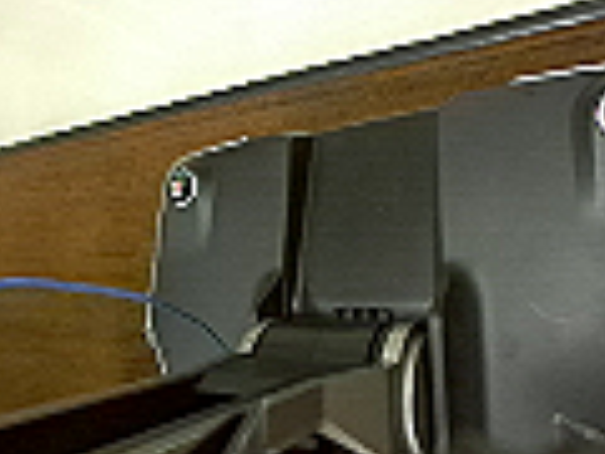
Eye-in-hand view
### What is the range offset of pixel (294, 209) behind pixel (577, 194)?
18.4 centimeters.

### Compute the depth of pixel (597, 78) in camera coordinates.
39.0 centimeters.

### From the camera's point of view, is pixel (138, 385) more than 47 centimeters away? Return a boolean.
False

